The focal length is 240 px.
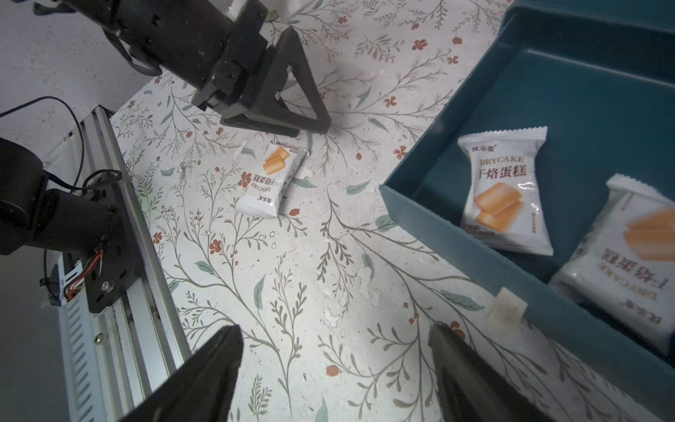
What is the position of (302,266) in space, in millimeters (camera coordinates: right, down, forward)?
(-30, 52, 220)

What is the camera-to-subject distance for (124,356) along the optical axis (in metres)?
0.243

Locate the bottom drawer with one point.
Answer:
(474, 233)

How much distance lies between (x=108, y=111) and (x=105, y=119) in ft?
0.184

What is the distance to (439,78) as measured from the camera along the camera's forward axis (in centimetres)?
25.2

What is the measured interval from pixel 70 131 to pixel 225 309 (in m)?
0.558

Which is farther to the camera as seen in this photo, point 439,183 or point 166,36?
point 439,183

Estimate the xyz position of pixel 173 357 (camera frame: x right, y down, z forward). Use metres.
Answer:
(-0.156, 0.136, 0.228)

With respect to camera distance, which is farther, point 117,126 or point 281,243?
point 117,126

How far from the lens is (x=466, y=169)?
0.202m

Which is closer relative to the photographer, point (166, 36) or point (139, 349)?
point (166, 36)

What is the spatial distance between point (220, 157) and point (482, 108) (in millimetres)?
302

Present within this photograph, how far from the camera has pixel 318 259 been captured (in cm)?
21.8

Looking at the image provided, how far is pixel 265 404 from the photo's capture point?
18.8cm

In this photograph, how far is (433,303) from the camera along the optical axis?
0.586ft

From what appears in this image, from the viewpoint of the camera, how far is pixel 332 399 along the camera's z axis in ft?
0.575

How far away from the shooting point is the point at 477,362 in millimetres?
73

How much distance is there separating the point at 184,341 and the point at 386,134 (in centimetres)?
27.9
